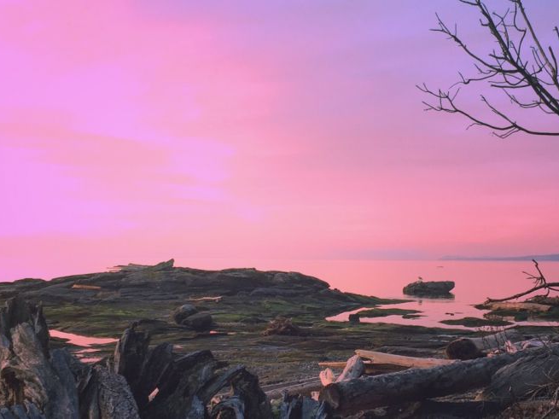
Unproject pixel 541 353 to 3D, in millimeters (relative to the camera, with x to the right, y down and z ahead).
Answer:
(5458, 3007, 10822)

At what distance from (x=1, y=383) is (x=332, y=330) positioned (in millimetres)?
19154

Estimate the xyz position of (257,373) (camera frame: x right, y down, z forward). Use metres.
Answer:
(-0.63, 4.70, 15.21)

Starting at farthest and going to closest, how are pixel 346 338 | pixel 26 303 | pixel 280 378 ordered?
pixel 346 338 > pixel 280 378 > pixel 26 303

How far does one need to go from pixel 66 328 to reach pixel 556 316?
1066 inches

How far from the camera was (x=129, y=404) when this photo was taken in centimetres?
658

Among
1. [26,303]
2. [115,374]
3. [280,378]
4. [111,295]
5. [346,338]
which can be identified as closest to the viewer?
[115,374]

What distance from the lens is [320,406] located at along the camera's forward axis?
24.4 feet

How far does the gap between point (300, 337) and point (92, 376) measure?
676 inches

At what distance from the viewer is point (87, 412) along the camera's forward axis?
677 centimetres

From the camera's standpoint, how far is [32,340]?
24.7ft

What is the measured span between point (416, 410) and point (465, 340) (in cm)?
338

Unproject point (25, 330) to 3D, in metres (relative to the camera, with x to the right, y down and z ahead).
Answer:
(-3.62, 1.73, 7.68)

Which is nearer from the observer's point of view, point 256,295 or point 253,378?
point 253,378

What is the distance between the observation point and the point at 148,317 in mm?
31710

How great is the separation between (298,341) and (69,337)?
10222 millimetres

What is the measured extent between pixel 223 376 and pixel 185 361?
65 centimetres

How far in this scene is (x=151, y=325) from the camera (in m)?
26.9

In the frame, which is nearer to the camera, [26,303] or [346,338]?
[26,303]

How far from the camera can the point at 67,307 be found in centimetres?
3499

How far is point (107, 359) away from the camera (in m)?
7.80

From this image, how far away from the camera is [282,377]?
14.5m

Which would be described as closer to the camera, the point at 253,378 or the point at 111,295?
the point at 253,378
